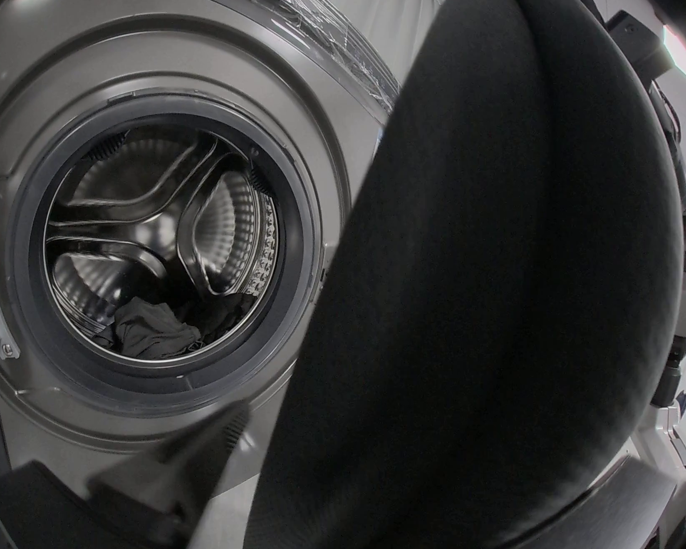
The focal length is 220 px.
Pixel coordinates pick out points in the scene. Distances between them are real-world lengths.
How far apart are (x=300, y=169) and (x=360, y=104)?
0.148 metres

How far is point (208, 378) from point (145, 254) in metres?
0.303

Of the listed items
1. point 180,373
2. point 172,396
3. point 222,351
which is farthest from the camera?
point 222,351

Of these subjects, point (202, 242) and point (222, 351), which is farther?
point (202, 242)

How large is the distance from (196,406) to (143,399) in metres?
0.069

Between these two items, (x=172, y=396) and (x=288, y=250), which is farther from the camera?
(x=288, y=250)

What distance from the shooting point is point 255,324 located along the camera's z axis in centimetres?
32.1

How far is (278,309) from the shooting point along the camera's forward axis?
0.311 metres

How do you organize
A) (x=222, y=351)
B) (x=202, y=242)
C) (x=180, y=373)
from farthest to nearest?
1. (x=202, y=242)
2. (x=222, y=351)
3. (x=180, y=373)

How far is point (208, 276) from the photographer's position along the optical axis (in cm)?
44.9

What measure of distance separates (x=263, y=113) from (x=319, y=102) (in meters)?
0.076

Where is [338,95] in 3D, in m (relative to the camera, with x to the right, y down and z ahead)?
(-0.003, -0.234, 0.235)

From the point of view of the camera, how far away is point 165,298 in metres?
0.374

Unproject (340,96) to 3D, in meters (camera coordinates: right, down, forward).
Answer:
(0.000, -0.234, 0.238)

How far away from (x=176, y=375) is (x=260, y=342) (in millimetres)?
131

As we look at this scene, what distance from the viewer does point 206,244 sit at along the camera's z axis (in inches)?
17.16

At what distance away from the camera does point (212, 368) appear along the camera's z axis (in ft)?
0.837

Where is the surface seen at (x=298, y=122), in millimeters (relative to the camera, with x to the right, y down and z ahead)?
(-48, -176, 218)

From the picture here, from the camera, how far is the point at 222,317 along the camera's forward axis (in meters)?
0.395

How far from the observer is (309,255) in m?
0.296

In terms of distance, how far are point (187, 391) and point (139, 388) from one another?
60 mm

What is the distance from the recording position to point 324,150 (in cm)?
25.9

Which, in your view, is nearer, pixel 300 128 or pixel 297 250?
pixel 300 128
